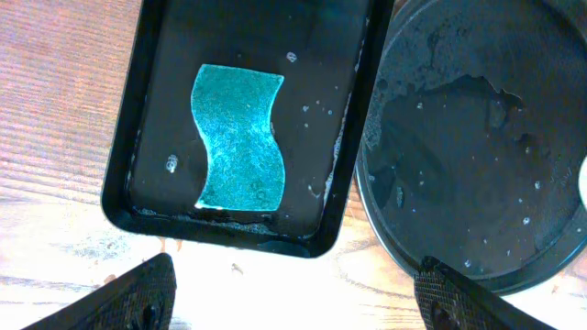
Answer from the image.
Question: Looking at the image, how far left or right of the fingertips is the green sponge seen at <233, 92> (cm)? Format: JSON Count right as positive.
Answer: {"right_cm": -5.3}

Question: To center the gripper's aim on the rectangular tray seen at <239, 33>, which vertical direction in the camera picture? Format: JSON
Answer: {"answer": "up"}

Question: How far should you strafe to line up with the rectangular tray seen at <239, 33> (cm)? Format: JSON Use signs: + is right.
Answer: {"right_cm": -4.7}

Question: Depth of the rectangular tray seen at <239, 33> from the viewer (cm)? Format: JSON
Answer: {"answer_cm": 25.8}

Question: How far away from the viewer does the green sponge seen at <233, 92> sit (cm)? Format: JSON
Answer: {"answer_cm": 26.0}

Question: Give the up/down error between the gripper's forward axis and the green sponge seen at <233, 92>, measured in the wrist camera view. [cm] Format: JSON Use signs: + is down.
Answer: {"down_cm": -1.5}

